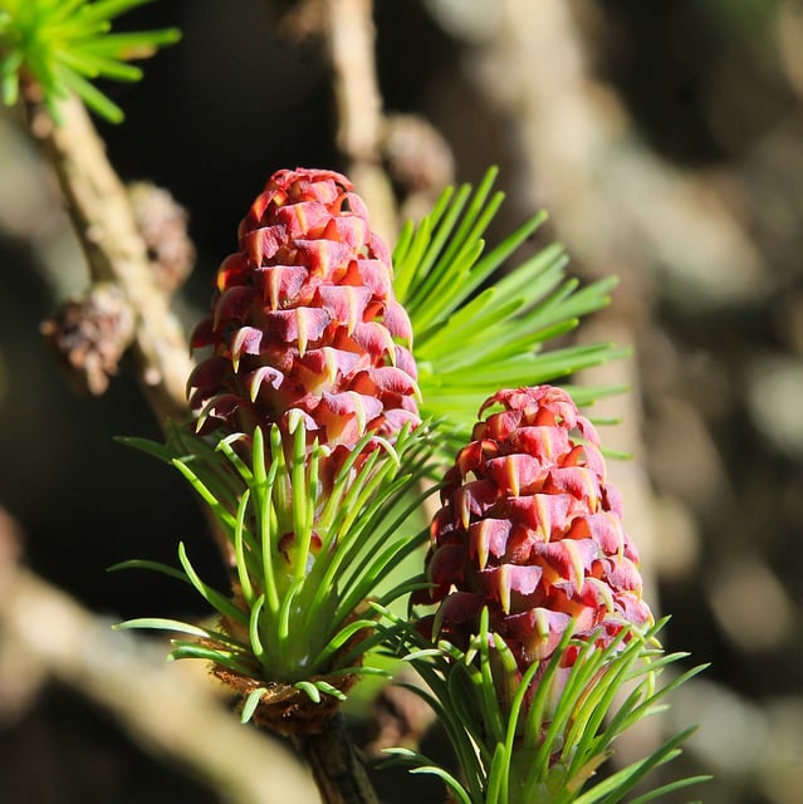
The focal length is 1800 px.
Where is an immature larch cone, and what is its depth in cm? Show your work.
Position in the image: (307, 320)
Edges: (304, 170), (322, 444)
Apparent size = √((322 − 304)² + (444 − 170)²) = 275 px
Actual size ≈ 2.0 cm
Depth = focal length × actual size / apparent size = 1800 × 2.0 / 275 = 13.1 cm
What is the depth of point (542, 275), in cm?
16.0
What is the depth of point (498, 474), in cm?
12.5
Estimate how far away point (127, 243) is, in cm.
17.8
